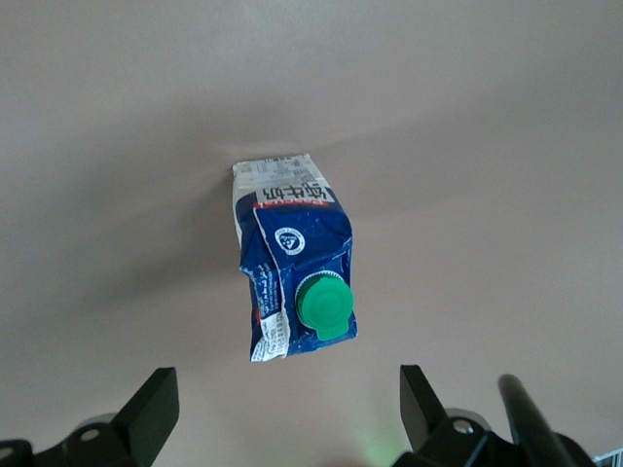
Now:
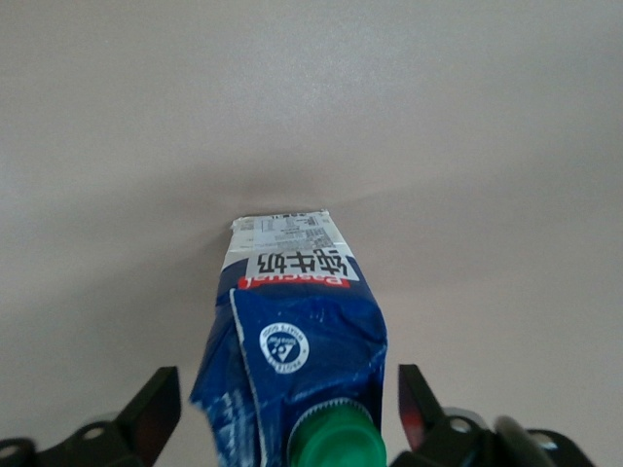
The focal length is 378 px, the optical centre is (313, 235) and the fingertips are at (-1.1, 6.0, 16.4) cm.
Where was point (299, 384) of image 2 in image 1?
[301, 259]
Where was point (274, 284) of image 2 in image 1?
[279, 205]
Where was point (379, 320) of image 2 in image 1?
[347, 223]
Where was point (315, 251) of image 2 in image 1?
[303, 184]
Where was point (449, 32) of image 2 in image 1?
out of view
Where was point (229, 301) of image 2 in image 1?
[253, 215]
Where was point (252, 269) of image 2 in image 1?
[261, 197]
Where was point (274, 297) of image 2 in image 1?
[280, 212]
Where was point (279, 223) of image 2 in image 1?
[271, 165]
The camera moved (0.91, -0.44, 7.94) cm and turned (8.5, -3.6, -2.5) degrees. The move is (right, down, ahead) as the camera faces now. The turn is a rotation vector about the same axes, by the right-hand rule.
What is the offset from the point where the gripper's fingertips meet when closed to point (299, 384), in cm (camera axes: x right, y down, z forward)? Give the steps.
Match in image 1: (301, 259)
Lens distortion: small
With the camera's turn undone = (301, 259) rotated by (-8.5, 3.6, 2.5) degrees = (322, 316)
Parallax in y = 316 - 384 = -68 px
Pixels from centre = 316 - 235 = 81 px
Depth = (focal length * move down - pixels from centre * move ahead) / parallax = (378 * (-0.44) - 81 * 7.94) / (-68) = (-166.32 - 643.14) / (-68) = -809.46 / (-68) = 11.9 cm
Right of the camera = (x - centre x) * depth / focal length = (299 - 313) * 11.9 / 378 = -0.4 cm
Down from the camera = (y - centre y) * depth / focal length = (384 - 235) * 11.9 / 378 = 4.7 cm
Offset = (right, down, depth) - fingertips = (-0.4, 4.7, 11.9) - (-1.1, 6.0, 16.4) = (0.7, -1.3, -4.5) cm
Between the fingers? maybe
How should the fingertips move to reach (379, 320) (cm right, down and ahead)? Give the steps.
Match in image 1: (347, 223)
Lens distortion: small
With the camera's turn undone = (347, 223) rotated by (-8.5, 3.6, 2.5) degrees = (371, 281)
Parallax in y = 281 - 320 = -39 px
Pixels from centre = 281 - 235 = 46 px
Depth = (focal length * move down - pixels from centre * move ahead) / parallax = (378 * (-0.44) - 46 * 7.94) / (-39) = (-166.32 - 365.24) / (-39) = -531.56 / (-39) = 13.6 cm
Right of the camera = (x - centre x) * depth / focal length = (379 - 313) * 13.6 / 378 = 2.4 cm
Down from the camera = (y - centre y) * depth / focal length = (320 - 235) * 13.6 / 378 = 3.1 cm
Offset = (right, down, depth) - fingertips = (2.4, 3.1, 13.6) - (-1.1, 6.0, 16.4) = (3.5, -2.9, -2.8) cm
Between the fingers? no
